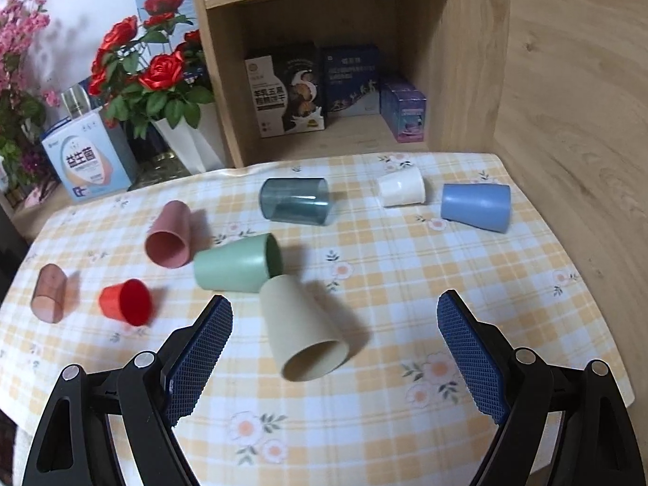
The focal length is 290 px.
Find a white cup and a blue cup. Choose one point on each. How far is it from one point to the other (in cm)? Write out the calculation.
White cup: pixel (403, 187), depth ≈ 43.3 cm
Blue cup: pixel (482, 206), depth ≈ 38.2 cm
Offset in the image plane ≈ 11.2 cm
Depth offset = 43.3 - 38.2 = 5.1 cm
Distance = √(offset in the image plane² + depth offset²) = √(11.2² + 5.1²) = 12.3 cm
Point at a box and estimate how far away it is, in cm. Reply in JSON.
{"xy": [283, 76], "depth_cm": 63.7}
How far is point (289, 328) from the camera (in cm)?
26.1
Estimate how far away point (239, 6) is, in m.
0.56
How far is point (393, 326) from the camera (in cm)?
31.5
